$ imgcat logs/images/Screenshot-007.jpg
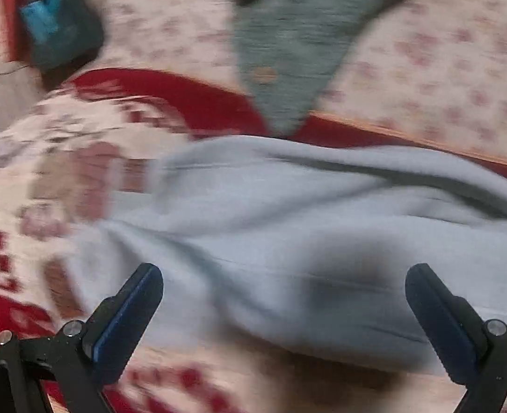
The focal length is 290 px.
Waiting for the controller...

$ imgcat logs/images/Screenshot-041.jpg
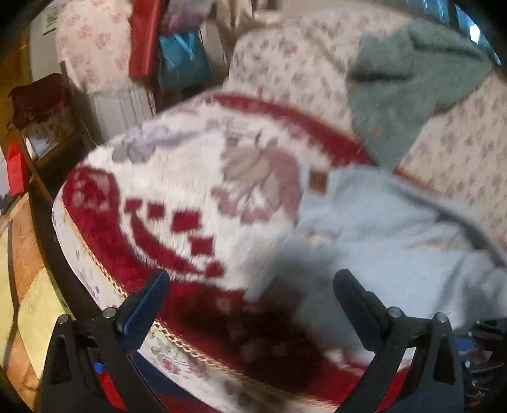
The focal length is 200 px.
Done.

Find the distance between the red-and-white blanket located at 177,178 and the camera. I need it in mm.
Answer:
214
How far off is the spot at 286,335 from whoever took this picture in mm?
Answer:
168
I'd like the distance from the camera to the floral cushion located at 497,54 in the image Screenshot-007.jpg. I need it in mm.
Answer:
286
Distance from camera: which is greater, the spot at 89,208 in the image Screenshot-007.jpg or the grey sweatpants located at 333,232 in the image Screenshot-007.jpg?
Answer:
spot at 89,208 in the image Screenshot-007.jpg
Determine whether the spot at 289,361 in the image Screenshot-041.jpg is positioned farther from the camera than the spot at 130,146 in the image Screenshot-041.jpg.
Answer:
no
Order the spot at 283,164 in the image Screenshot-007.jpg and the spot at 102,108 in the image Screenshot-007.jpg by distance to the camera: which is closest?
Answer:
spot at 283,164 in the image Screenshot-007.jpg
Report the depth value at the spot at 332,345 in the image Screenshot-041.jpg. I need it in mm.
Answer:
162
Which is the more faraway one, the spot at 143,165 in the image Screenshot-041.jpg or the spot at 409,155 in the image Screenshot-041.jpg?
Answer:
spot at 409,155 in the image Screenshot-041.jpg
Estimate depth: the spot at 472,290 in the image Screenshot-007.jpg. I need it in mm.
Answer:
179
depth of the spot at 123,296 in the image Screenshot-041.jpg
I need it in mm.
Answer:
140
